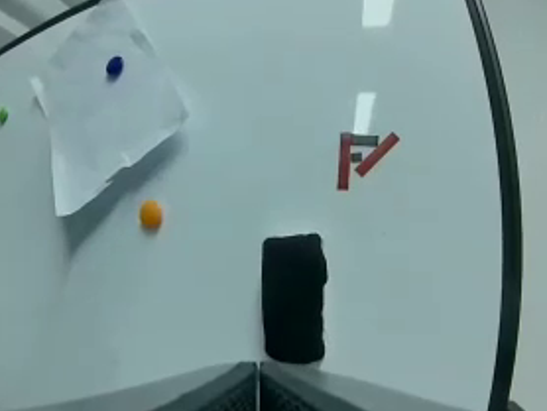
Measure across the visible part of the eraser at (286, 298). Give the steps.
True size ≈ 5.4 cm
Edge pixels: (262, 298), (323, 298)
Apparent size = 323 − 262 = 61 px
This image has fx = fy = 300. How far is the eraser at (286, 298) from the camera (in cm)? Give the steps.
Depth = focal length × true size / apparent size = 300 × 5.4 / 61 = 26.6 cm
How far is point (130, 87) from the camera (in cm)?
36.4
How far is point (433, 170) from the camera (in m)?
0.255
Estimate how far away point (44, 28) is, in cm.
45.9
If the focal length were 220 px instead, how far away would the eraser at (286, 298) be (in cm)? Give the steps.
Depth = focal length × true size / apparent size = 220 × 5.4 / 61 = 19.5 cm
